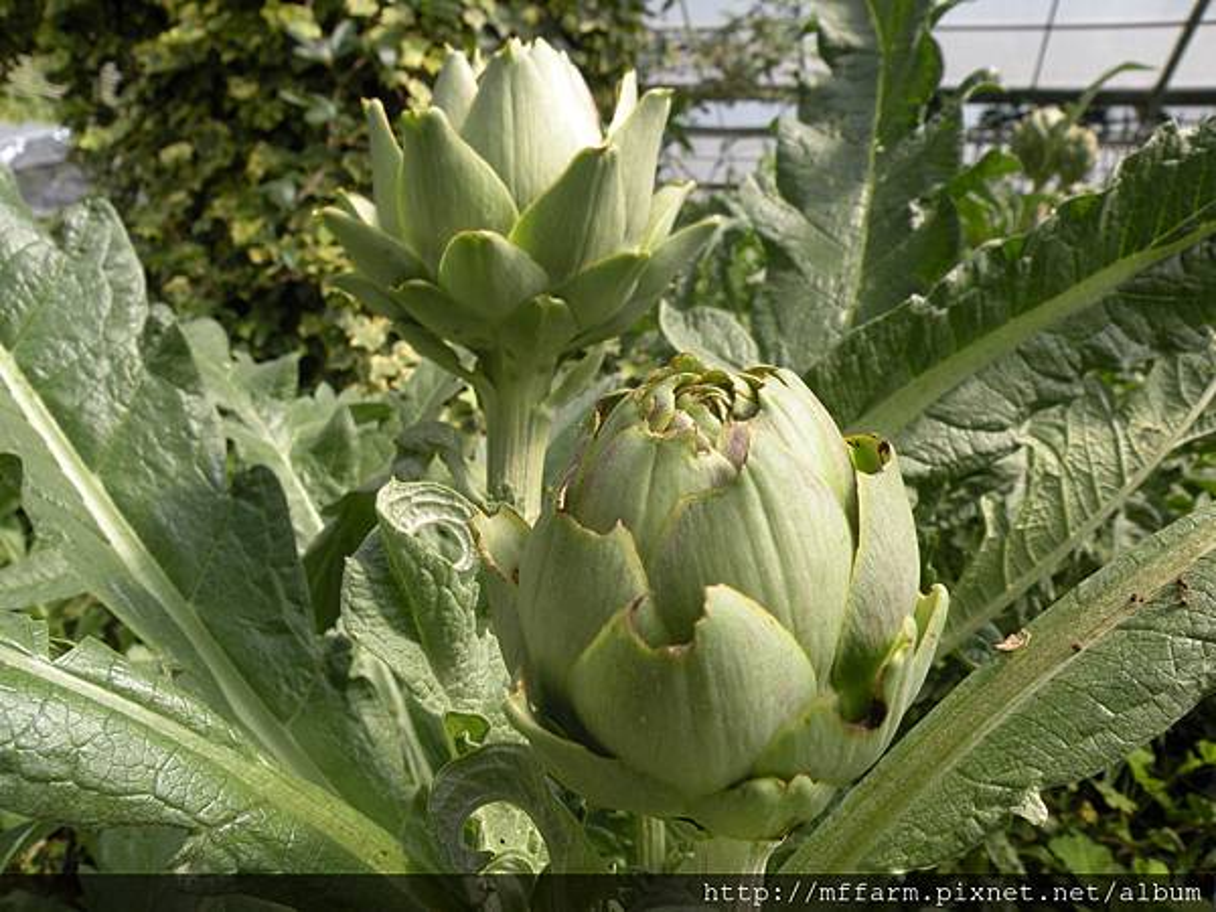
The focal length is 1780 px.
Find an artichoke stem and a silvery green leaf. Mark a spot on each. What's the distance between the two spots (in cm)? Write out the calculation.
Artichoke stem: pixel (517, 430), depth ~ 51.2 cm
Silvery green leaf: pixel (1038, 712), depth ~ 42.1 cm
Offset in the image plane ~ 14.5 cm
Depth offset = 51.2 - 42.1 = 9.1 cm
Straight-line distance = sqrt(offset in the image plane**2 + depth offset**2) = sqrt(14.5**2 + 9.1**2) = 17.1 cm
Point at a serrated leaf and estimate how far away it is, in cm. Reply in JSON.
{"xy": [424, 602], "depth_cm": 43.4}
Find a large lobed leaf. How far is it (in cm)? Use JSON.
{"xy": [292, 426], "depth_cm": 70.3}
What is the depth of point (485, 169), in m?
0.461
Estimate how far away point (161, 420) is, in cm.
50.5
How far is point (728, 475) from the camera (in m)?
0.355
